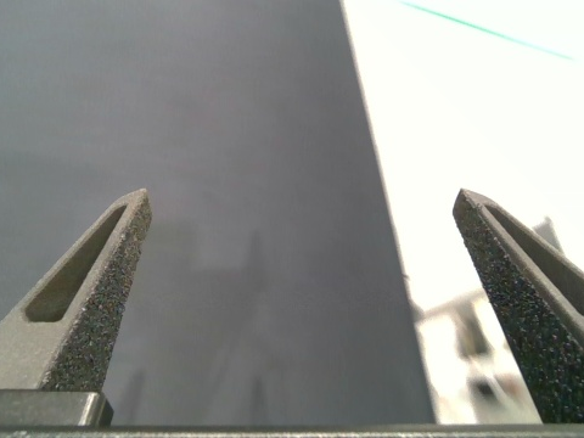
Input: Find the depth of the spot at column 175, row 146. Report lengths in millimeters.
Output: 424 millimeters
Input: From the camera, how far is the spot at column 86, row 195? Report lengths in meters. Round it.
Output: 0.36 meters
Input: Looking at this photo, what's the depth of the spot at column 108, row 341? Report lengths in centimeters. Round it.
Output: 9 centimeters
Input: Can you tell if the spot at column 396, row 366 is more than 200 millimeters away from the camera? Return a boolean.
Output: true
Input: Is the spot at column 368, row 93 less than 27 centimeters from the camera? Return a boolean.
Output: false
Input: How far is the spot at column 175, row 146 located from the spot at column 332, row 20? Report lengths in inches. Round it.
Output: 15 inches
